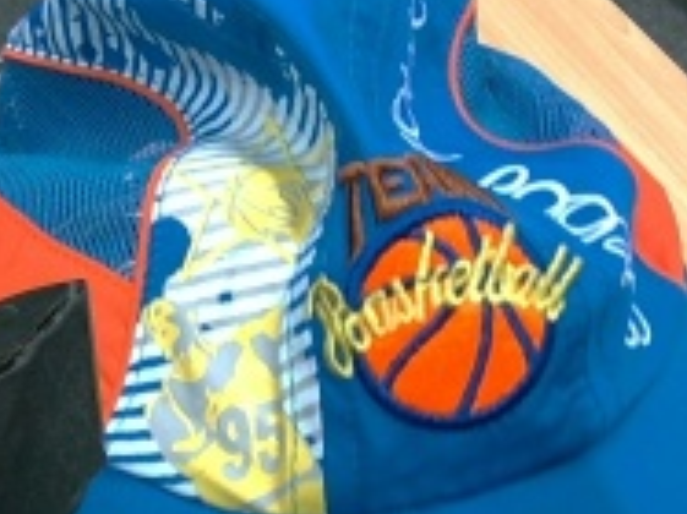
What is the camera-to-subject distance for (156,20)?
17.7 cm

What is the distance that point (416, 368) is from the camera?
0.125 m

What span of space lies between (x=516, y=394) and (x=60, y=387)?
0.236ft

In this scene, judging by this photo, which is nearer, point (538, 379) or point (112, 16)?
point (538, 379)

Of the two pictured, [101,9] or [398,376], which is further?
[101,9]

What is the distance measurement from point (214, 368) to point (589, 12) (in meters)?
0.506

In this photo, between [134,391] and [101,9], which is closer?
[134,391]

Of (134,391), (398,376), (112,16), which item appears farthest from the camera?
(112,16)

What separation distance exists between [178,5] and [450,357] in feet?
0.327

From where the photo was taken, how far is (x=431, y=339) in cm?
12.4

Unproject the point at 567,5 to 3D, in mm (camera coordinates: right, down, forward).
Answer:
(161, -181, 568)

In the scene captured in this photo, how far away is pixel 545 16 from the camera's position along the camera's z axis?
0.560m

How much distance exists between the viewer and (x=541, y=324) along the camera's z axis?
0.413ft

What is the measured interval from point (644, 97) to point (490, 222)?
44.5 centimetres

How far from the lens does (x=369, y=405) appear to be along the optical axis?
0.416ft

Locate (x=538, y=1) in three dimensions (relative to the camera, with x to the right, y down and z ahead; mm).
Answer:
(140, -183, 568)

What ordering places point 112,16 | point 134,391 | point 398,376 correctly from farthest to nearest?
point 112,16
point 134,391
point 398,376

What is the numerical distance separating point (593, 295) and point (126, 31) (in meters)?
0.119

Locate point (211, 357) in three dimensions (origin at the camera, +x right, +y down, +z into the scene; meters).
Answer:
(-0.023, 0.018, 0.143)

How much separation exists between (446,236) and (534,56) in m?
0.448

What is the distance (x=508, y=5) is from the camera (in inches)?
22.19

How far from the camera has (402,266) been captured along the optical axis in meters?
0.125

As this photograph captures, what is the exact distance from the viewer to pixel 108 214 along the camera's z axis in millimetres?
168
